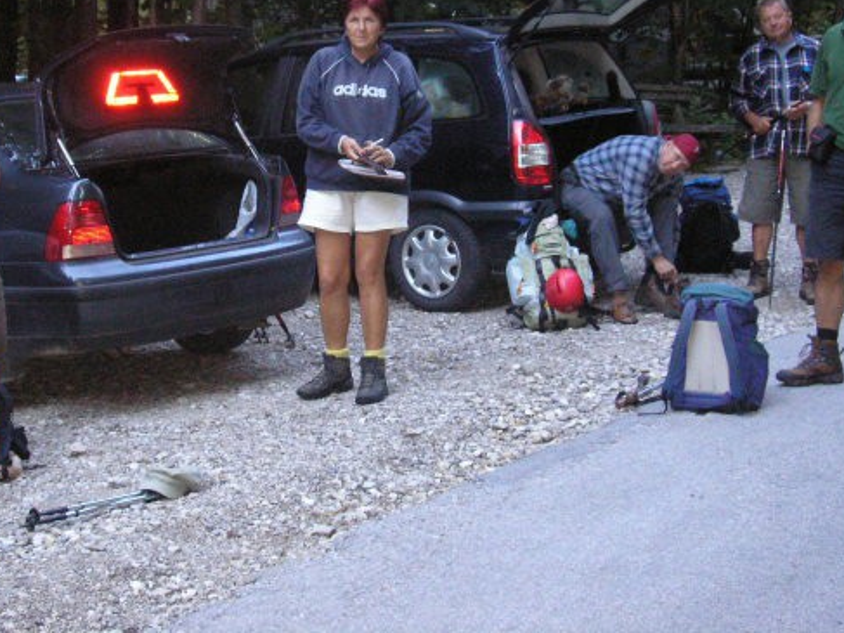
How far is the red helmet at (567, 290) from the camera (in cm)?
817.2
